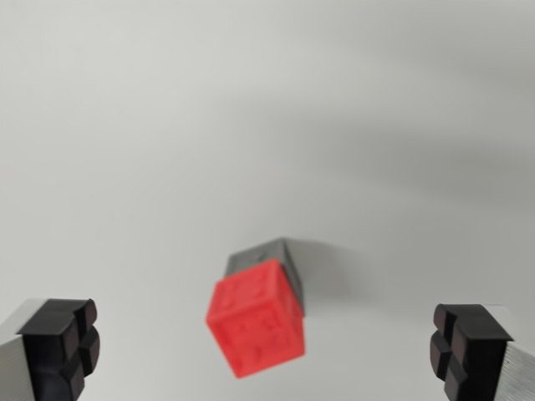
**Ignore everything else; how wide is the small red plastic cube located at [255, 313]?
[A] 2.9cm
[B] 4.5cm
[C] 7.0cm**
[C]

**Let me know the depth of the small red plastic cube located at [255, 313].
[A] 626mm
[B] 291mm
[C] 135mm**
[B]

